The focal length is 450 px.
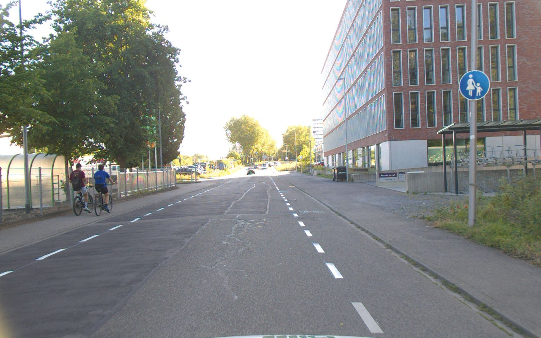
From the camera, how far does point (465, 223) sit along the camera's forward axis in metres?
9.98

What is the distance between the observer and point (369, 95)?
4538 centimetres

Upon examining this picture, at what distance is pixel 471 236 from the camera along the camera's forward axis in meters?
9.30

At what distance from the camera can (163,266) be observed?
696 centimetres

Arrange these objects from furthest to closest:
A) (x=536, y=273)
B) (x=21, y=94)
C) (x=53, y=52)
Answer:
1. (x=53, y=52)
2. (x=21, y=94)
3. (x=536, y=273)

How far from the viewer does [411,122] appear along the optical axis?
4442cm

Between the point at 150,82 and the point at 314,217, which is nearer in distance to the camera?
the point at 314,217

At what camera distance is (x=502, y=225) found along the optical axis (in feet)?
29.7

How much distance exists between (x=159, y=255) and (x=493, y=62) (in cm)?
4355

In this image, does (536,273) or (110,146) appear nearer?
(536,273)

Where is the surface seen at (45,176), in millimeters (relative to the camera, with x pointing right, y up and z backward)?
(-8384, -346, -16636)

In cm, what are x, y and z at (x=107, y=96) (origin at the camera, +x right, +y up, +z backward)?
(-894, 357, -2428)

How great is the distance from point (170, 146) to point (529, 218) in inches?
1791

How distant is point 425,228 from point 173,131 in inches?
1782

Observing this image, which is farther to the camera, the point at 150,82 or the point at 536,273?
the point at 150,82

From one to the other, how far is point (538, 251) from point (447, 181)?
16.0 meters

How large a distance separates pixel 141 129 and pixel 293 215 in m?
15.6

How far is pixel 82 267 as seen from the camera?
7253 millimetres

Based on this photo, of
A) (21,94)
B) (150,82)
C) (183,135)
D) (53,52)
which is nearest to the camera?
(21,94)

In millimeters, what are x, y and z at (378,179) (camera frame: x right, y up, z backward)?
(7218, -872, -31761)

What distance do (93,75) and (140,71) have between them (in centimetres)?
451

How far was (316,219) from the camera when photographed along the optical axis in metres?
13.4

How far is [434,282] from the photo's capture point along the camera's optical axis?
20.4ft
